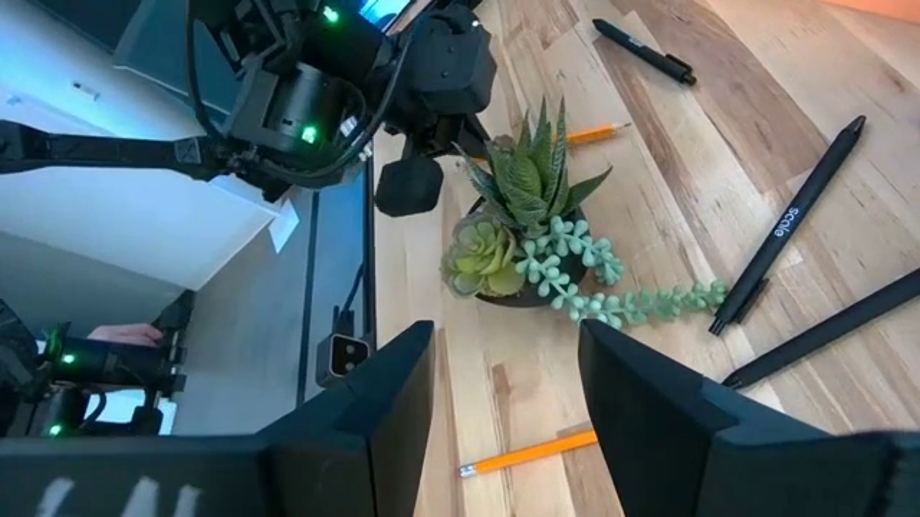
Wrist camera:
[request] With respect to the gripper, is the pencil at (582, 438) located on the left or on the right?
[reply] right
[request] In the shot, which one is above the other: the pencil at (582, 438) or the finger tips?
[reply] the finger tips
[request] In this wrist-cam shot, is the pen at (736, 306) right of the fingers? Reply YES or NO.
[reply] YES
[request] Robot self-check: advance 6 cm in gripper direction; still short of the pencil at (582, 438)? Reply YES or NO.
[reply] YES
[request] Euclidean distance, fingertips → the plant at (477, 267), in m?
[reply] 0.203 m
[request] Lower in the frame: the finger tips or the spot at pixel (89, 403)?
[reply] the spot at pixel (89, 403)
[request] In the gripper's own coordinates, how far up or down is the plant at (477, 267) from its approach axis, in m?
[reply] down by 0.059 m
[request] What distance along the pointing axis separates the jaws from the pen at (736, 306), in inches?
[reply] 5.5 in
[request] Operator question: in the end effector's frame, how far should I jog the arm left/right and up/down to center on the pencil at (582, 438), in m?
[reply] right by 0.062 m and down by 0.156 m
